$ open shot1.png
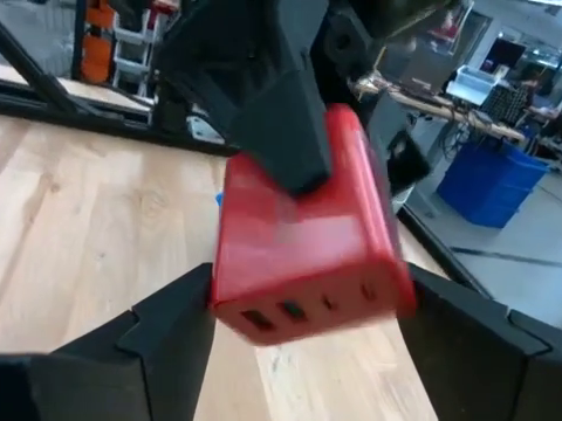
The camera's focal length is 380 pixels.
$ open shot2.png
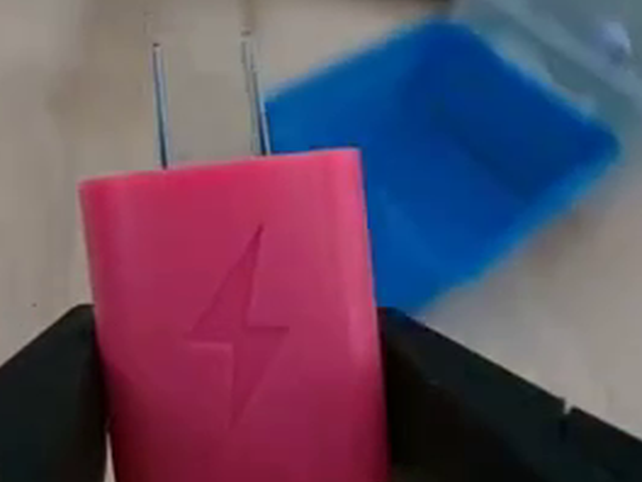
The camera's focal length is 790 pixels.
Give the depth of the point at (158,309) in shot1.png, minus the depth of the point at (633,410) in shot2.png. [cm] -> -29.8
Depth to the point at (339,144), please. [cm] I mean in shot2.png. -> 40.9
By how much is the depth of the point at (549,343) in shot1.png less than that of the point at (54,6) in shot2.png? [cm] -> 35.3
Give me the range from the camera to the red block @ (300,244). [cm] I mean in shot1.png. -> 9.0
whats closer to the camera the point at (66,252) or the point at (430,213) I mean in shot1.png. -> point at (66,252)
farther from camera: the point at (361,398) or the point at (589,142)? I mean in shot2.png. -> point at (589,142)
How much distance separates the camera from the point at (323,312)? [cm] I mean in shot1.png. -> 9.0
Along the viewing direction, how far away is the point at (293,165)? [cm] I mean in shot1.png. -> 9.6
